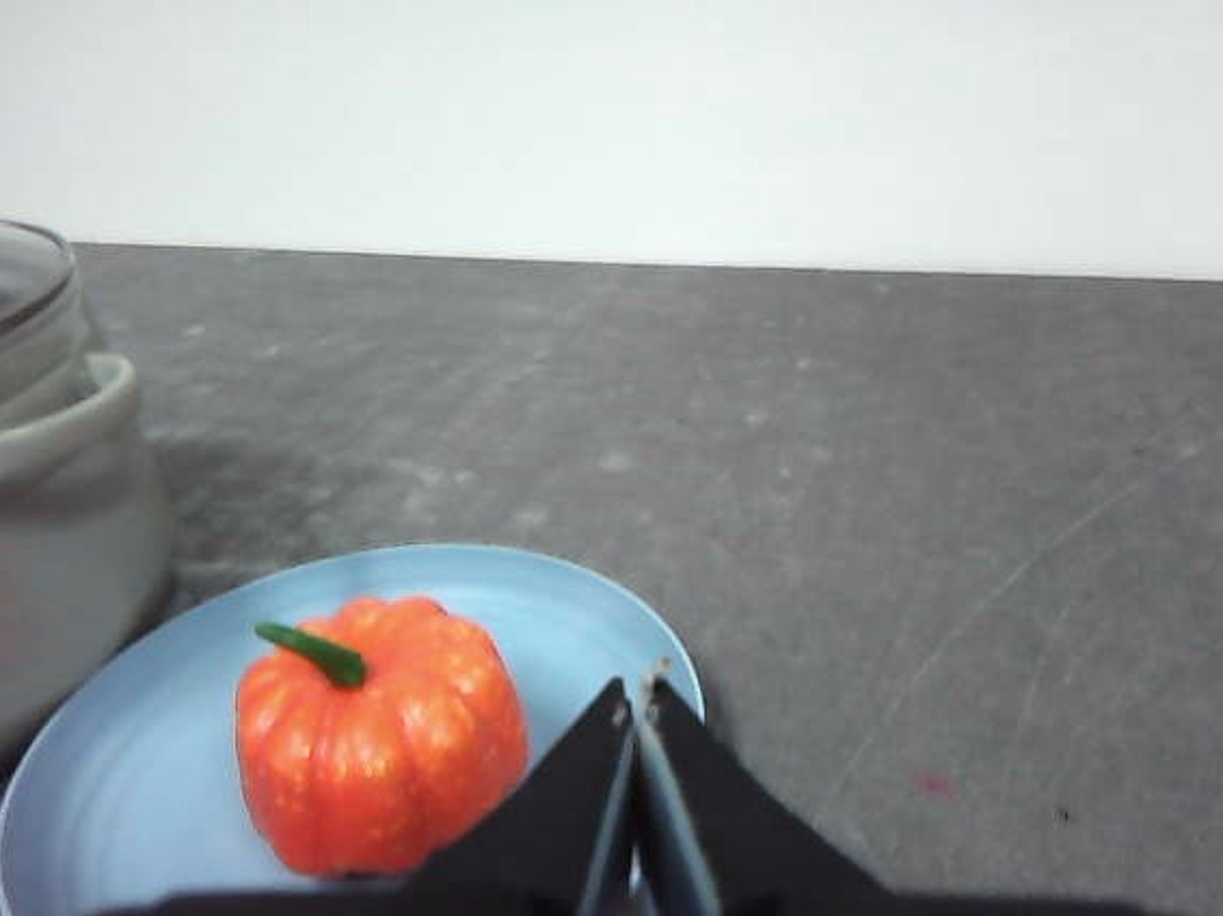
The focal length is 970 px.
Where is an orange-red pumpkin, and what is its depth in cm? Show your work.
Pixel: (379, 733)
Opposite edges: (244, 799), (508, 674)
Apparent size = √((508 − 244)² + (799 − 674)²) = 292 px
Actual size ≈ 7.5 cm
Depth = focal length × actual size / apparent size = 970 × 7.5 / 292 = 24.9 cm
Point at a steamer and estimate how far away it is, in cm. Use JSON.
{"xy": [16, 543], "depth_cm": 28.1}
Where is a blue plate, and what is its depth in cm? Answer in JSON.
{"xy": [126, 757], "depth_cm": 31.1}
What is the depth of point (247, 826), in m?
0.29
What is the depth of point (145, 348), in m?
0.65
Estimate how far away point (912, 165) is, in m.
0.70
